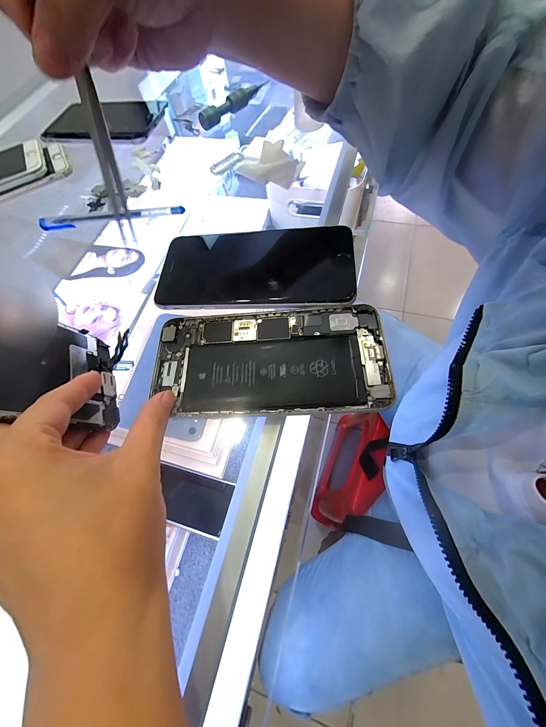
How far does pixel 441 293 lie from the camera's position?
113.3cm

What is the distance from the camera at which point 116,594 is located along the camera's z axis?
0.311 feet

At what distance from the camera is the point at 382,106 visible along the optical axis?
0.183m

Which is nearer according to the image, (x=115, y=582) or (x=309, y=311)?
(x=115, y=582)

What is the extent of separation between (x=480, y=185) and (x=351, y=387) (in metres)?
0.227

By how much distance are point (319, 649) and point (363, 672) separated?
60 mm

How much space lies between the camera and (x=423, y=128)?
220mm

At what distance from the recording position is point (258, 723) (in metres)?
0.613

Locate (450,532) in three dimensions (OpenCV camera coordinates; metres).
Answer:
(0.109, 0.104, 0.165)

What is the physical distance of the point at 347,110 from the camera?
0.649 feet

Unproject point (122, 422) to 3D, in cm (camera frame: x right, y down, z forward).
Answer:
(-21.9, 8.6, 39.1)

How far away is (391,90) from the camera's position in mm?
174

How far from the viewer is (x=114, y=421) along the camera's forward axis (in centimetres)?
17.5

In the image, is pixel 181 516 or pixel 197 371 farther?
pixel 181 516

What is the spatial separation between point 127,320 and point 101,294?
3.72 inches

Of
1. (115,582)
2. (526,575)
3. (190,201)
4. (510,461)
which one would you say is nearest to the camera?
(115,582)

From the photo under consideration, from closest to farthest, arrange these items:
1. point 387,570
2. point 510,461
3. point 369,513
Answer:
1. point 510,461
2. point 387,570
3. point 369,513

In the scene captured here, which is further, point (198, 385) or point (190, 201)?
point (190, 201)

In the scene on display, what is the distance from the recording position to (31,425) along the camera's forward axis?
11.1 cm

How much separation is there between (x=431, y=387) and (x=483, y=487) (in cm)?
9.2

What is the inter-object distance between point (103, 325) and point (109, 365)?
370 mm

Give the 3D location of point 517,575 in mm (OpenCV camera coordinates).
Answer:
(123, 107, 135)

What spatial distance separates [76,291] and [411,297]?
3.951ft
